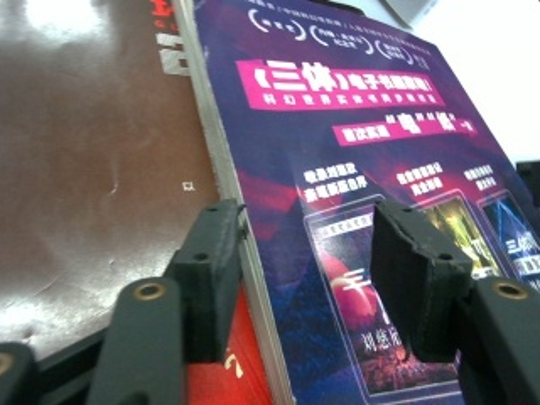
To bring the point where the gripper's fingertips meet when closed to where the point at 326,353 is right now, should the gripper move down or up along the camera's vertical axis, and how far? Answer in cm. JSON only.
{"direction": "down", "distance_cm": 3.2}

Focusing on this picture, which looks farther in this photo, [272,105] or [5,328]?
[272,105]

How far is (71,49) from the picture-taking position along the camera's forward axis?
11.6 cm

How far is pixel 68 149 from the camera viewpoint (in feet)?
0.33

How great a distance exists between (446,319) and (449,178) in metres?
0.10

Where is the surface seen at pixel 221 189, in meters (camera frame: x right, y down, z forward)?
(-0.015, -0.004, 0.112)

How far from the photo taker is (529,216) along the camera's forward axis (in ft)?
0.55

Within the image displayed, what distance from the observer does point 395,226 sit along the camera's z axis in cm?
7.9

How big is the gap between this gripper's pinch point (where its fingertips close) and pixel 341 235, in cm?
1.1

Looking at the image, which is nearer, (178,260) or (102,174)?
(178,260)

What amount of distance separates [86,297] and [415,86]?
0.17 meters

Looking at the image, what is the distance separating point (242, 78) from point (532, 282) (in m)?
0.14

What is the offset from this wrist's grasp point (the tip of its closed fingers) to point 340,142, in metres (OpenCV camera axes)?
(0.014, -0.030, 0.025)

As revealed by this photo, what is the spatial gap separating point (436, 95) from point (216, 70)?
0.12 metres

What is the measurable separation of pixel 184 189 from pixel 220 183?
11mm

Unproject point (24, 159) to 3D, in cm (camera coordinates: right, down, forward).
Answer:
(-6.2, -1.1, 9.3)

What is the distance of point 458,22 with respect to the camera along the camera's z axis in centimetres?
28.0

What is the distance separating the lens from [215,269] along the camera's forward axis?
0.208 feet

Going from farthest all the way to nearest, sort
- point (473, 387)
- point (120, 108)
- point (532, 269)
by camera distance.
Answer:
point (532, 269), point (120, 108), point (473, 387)

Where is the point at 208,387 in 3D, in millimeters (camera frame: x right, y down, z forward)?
(-14, 42, 83)

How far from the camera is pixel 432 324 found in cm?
6.7

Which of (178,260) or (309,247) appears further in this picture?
(309,247)

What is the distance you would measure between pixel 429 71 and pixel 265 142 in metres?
0.13

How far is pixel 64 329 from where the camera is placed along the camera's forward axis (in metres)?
0.08

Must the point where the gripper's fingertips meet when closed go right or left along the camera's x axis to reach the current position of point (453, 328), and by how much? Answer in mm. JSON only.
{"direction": "right", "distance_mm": 22}

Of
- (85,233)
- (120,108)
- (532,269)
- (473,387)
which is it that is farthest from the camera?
(532,269)

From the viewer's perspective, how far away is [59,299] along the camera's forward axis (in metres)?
0.08
